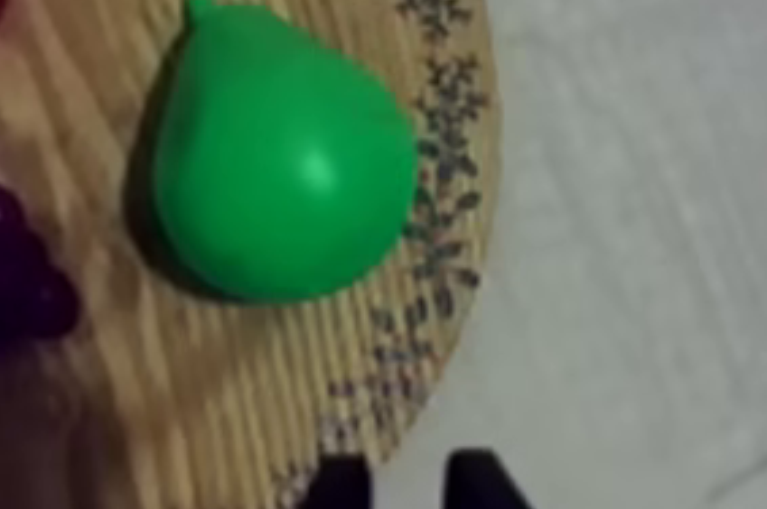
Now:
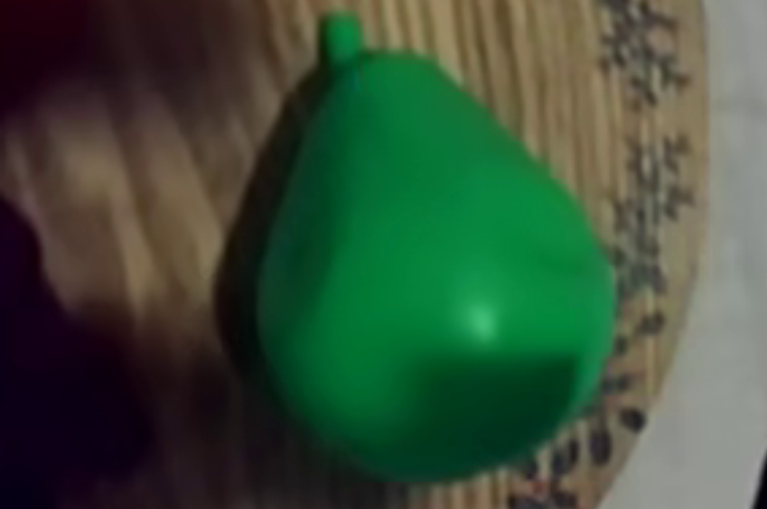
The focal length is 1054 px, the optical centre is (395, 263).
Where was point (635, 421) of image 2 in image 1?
[470, 279]
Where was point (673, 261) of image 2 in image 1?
[479, 150]
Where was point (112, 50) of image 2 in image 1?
[32, 28]
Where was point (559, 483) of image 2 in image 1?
[414, 334]
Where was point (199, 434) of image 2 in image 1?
[120, 315]
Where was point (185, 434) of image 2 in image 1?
[109, 316]
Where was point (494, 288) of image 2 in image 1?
[317, 123]
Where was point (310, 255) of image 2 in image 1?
[186, 129]
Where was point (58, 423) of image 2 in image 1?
[11, 279]
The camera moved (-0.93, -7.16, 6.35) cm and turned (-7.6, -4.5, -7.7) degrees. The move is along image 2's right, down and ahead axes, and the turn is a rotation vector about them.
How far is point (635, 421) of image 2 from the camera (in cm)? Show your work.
In image 1: (470, 279)
Lens distortion: small
Without the rotation = (470, 279) rotated by (7.6, 4.5, 7.7) degrees = (561, 154)
Shift in y = 154 − 421 = -267 px
Pixels from centre = 154 − 263 = -109 px
Depth = (focal length × move down − pixels from centre × move ahead) ÷ shift = (1054 × (-7.16) − (-109) × 6.35) ÷ (-267) = (-7546.64 − (-692.15)) ÷ (-267) = -6854.49 ÷ (-267) = 25.7 cm
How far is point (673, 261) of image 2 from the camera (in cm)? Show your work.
In image 1: (479, 150)
Lens distortion: too large to triangulate
Estimated depth ≈ 25.2 cm
